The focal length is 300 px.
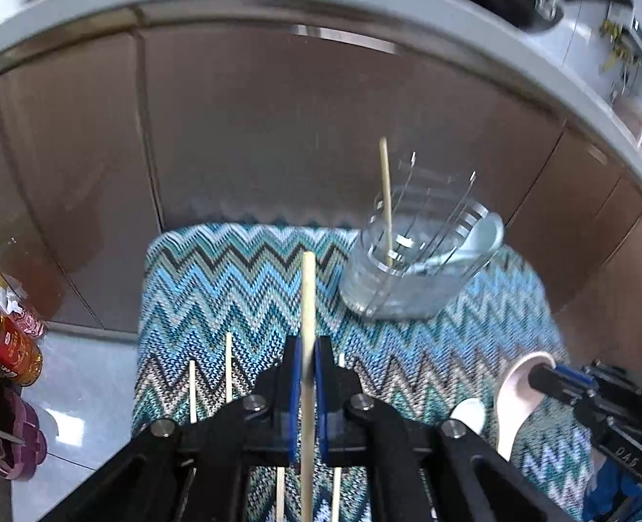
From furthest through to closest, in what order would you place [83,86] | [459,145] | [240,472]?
[459,145]
[83,86]
[240,472]

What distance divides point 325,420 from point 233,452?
3.0cm

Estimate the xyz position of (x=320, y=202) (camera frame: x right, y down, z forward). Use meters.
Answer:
(-0.001, -0.078, 0.391)

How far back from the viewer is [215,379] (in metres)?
0.255

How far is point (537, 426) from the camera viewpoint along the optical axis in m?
0.264

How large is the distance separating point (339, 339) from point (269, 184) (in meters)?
0.204

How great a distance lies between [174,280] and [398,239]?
0.806 feet

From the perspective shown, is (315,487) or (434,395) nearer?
(315,487)

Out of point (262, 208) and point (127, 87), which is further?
point (262, 208)

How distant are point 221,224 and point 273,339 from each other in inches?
7.12

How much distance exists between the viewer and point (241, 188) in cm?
35.8

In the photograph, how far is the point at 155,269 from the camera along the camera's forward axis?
1.023 feet

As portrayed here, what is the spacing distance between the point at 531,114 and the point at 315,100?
292mm

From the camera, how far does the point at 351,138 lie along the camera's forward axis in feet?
1.049

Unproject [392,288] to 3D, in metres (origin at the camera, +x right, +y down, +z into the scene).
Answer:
(0.070, 0.026, 0.282)

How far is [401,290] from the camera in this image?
0.286m

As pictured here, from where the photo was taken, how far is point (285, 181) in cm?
35.8

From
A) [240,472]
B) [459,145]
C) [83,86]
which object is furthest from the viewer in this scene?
[459,145]

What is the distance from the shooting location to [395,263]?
0.273 meters

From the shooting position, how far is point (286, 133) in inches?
12.06

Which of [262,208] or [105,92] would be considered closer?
[105,92]

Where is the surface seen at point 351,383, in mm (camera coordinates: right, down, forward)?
(12, 45, 103)

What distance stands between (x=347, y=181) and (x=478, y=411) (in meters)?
0.316
